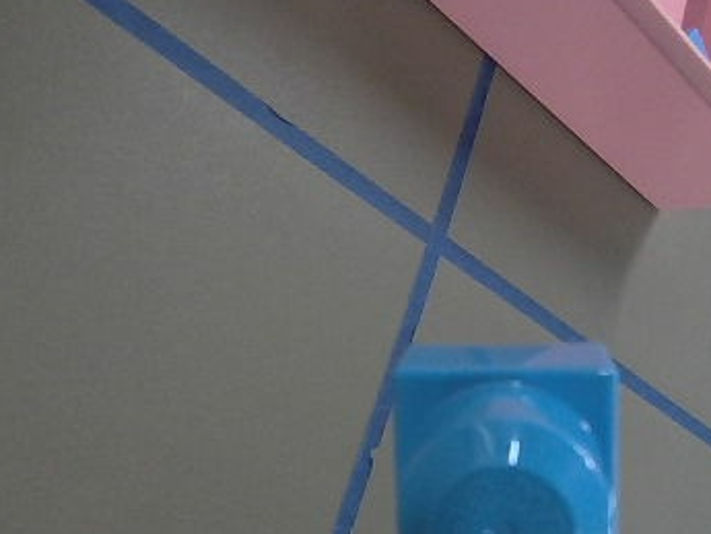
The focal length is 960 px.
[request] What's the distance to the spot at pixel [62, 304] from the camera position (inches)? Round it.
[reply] Approximately 13 in.
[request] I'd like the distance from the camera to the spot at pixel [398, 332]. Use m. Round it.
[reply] I'd estimate 0.42 m.
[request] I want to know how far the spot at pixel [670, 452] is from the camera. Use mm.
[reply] 544 mm.
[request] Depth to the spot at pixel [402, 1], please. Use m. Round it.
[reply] Somewhere near 0.44 m.
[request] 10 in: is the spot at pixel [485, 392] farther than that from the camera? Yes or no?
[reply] no
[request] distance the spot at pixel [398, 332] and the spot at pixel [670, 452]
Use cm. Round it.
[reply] Just about 22 cm.
